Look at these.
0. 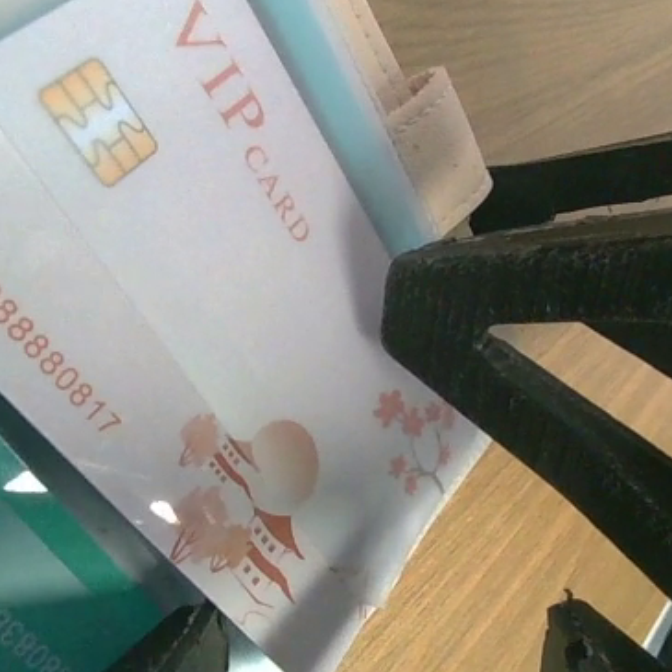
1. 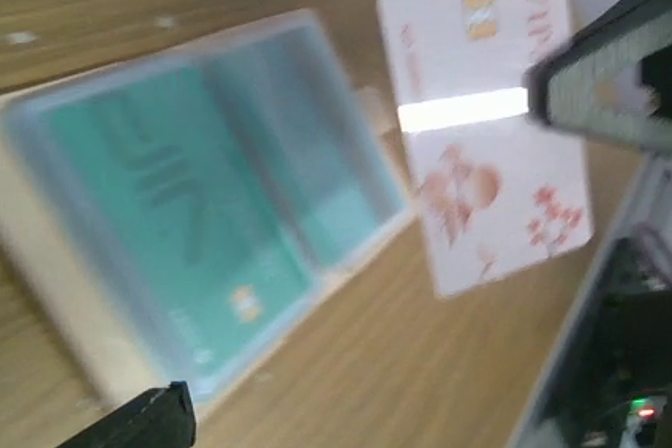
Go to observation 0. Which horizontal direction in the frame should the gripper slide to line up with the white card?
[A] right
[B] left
B
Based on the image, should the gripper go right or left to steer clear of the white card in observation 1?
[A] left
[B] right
A
